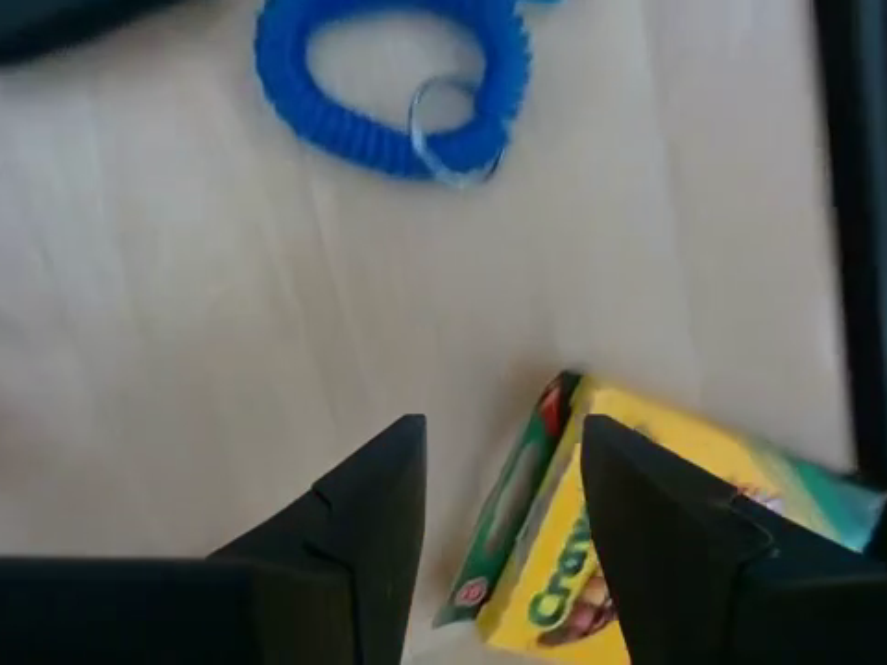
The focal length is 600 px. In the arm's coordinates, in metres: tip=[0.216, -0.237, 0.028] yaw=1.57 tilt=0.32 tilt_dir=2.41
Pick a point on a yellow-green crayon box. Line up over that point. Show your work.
Yellow-green crayon box: at (546, 616)
Going straight down, the gripper lands at: (456, 399)
Offset right in the picture ~ 0.022 m
Offset up in the picture ~ -0.057 m
Picture right, in the arm's axes = (cos(yaw), sin(yaw)) = (cos(1.57), sin(1.57)) = (0.001, 1.000)
Picture up, in the arm's axes = (-sin(yaw), cos(yaw)) = (-1.000, 0.001)
Move = offset right * picture right + offset up * picture up = 0.022 * (0.001, 1.000) + (-0.057) * (-1.000, 0.001) = (0.057, 0.022) m
New position = tip + move = (0.216, -0.237) + (0.057, 0.022) = (0.273, -0.215) m
Distance to move = sqrt(0.057**2 + 0.022**2) = 0.061 m
Lined up already (within 0.02 m)? 0.061 >= 0.02, so no
